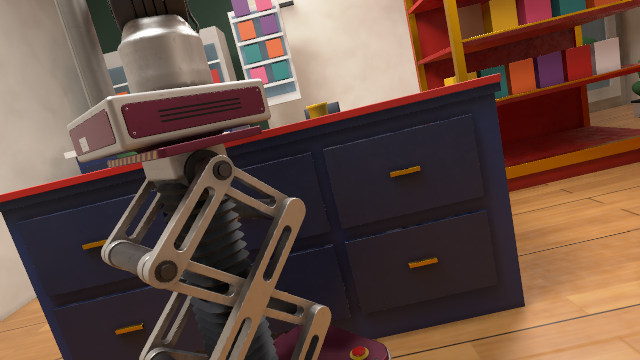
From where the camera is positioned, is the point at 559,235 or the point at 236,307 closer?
the point at 236,307

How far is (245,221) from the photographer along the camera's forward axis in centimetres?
124.1

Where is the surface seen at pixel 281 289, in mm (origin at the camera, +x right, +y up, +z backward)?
(-136, -386, -1290)

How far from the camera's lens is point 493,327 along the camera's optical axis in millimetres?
1262

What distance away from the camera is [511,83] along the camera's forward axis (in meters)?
2.59

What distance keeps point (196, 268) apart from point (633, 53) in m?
5.69

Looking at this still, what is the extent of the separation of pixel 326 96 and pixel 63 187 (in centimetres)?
364.3

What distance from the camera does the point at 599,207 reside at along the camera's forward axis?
1.97m

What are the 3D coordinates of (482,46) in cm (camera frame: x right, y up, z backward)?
(123.4, 101.3, -277.6)

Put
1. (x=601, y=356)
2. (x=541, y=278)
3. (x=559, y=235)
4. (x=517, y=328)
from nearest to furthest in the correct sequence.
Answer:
(x=601, y=356)
(x=517, y=328)
(x=541, y=278)
(x=559, y=235)

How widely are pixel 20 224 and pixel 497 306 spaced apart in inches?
66.47

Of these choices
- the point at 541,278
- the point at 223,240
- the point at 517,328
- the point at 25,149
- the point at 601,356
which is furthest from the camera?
the point at 25,149

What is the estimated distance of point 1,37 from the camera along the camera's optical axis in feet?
9.83

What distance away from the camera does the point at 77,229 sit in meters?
1.24

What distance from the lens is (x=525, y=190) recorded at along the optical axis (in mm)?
2490

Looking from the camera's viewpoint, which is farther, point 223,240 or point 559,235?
point 559,235

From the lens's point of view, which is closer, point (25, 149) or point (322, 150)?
point (322, 150)

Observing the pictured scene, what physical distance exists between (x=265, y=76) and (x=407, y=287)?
284.0 centimetres

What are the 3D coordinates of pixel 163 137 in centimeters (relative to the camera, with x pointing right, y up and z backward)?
(-24.2, 6.6, -56.5)

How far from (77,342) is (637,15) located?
5.90 m

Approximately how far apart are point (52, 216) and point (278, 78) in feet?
8.80

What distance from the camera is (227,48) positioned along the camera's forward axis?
12.614ft

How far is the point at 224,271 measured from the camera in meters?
0.68
